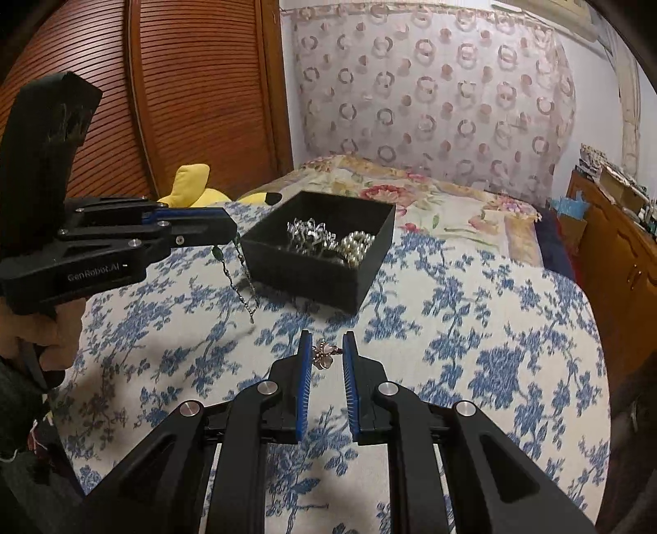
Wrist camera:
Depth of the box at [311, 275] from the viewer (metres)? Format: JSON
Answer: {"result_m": 0.227}
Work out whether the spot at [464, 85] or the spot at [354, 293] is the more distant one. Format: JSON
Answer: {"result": "spot at [464, 85]"}
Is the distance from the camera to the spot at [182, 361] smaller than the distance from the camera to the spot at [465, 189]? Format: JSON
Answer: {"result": true}
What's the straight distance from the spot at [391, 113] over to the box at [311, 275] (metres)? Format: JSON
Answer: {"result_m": 1.985}
